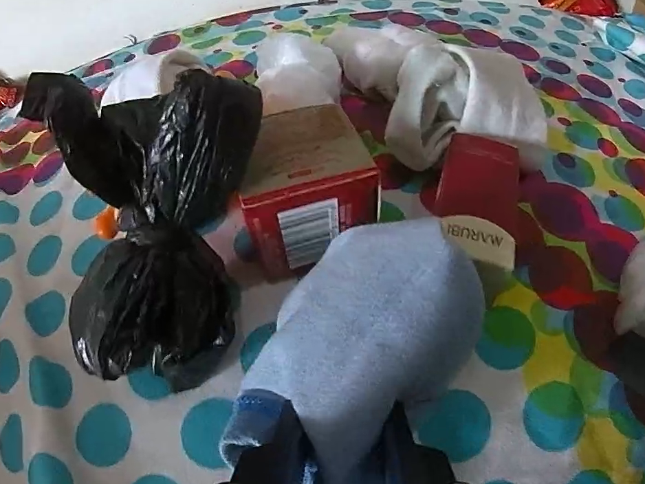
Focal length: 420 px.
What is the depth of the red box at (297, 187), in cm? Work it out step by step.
Actual size ≈ 4.4 cm
Edge pixels: (242, 211), (371, 156)
Apparent size = √((371 - 242)² + (211 - 156)²) = 140 px
Distance from the camera = focal length × actual size / apparent size = 420 × 4.4 / 140 = 13.2 cm
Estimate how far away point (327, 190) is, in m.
0.126
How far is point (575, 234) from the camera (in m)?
0.165
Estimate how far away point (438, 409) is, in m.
0.133
